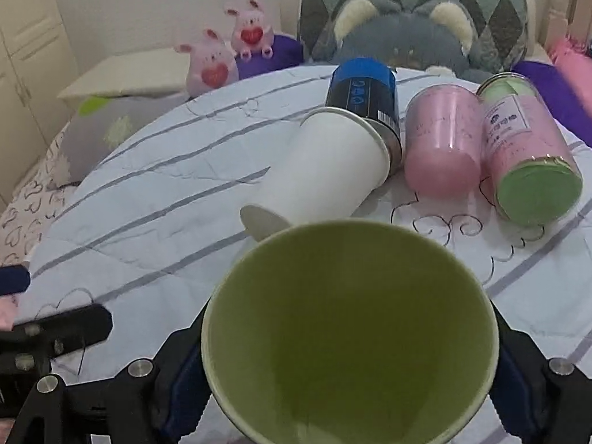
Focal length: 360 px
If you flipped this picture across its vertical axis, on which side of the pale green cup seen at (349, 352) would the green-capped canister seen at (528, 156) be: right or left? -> left
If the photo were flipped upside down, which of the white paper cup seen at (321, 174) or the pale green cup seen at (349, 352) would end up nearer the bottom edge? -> the white paper cup
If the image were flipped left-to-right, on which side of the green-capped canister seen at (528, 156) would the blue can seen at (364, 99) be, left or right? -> right
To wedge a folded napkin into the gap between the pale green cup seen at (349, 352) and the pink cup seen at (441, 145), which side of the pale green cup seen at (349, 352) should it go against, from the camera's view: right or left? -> right
